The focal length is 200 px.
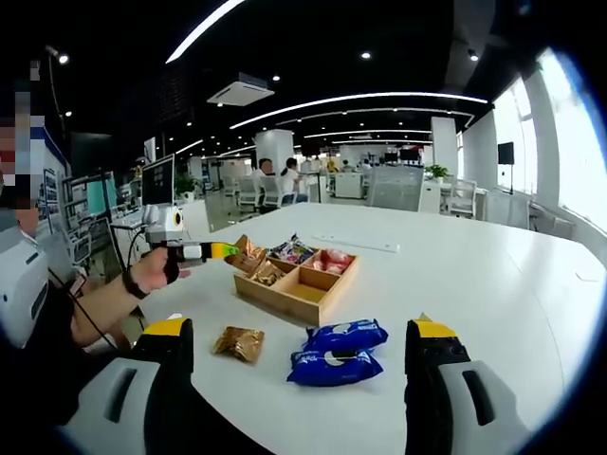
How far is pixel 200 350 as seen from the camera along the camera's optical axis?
0.824 ft

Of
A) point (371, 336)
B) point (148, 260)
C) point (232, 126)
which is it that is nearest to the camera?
point (371, 336)

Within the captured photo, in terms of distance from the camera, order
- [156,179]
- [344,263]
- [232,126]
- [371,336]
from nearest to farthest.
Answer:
[371,336], [344,263], [156,179], [232,126]

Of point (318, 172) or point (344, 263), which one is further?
point (318, 172)

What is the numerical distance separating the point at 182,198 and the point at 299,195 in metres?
2.00

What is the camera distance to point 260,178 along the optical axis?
352.1 centimetres

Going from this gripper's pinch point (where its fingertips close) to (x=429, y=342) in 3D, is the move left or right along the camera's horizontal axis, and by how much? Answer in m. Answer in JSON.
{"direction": "right", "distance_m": 0.051}

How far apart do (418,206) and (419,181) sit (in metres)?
0.17

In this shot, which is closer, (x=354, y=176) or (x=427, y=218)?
(x=427, y=218)

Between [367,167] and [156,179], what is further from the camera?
[367,167]

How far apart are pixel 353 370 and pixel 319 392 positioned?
54mm

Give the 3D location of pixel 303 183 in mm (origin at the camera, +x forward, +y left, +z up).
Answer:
(3830, -69, 941)

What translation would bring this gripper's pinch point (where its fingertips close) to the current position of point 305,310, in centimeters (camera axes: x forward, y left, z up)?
(18.4, 0.1, -7.5)

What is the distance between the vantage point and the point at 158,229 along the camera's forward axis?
0.29 metres

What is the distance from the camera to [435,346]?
2.60 inches

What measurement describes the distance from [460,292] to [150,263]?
63.7 centimetres

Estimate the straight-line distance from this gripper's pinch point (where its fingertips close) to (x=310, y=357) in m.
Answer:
0.12

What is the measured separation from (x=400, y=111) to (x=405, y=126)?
763 millimetres

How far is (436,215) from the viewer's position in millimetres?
920

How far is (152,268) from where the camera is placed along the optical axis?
0.29 meters

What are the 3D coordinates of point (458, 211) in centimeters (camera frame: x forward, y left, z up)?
(230.8, -240.4, 29.9)

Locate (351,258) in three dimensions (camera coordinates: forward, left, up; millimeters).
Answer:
(450, -120, -62)

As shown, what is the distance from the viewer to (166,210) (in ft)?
1.01

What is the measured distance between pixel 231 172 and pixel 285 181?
288.7 centimetres

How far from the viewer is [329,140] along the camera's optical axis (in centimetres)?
559.3

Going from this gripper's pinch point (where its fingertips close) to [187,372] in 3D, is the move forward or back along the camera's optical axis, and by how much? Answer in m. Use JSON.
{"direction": "back", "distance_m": 0.067}

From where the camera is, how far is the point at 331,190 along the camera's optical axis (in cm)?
560.2
